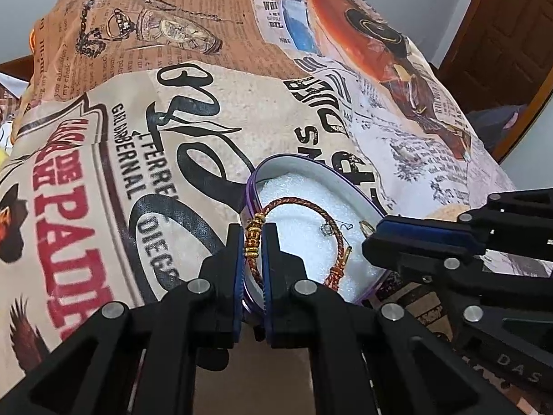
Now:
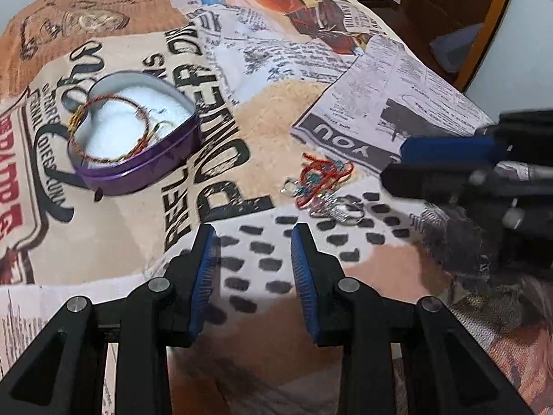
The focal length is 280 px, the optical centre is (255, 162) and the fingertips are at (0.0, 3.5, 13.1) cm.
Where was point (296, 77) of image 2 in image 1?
[456, 201]
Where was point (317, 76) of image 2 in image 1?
[461, 196]
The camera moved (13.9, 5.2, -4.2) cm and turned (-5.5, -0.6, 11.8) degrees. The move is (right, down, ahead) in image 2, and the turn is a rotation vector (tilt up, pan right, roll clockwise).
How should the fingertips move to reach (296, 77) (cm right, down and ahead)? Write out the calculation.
Match in image 1: (456, 201)
Lens distortion: too large to triangulate
Depth: about 23.5 cm
Right of the camera: about 3.6 cm
Down from the camera: about -7.4 cm
From the fingertips = (right, down, depth) - fingertips = (3.6, -7.4, 23.5) - (0.0, 3.5, 13.1) = (3.6, -10.9, 10.4) cm
Would the fingertips close on that exact spot? no
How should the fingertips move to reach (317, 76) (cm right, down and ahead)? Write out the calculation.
Match in image 1: (461, 196)
Lens distortion: too large to triangulate
Depth: about 25.2 cm
Right of the camera: about 5.9 cm
Down from the camera: about -8.1 cm
From the fingertips = (right, down, depth) - fingertips = (5.9, -8.1, 25.2) - (0.0, 3.5, 13.1) = (5.9, -11.6, 12.1) cm
Would the fingertips close on that exact spot? no
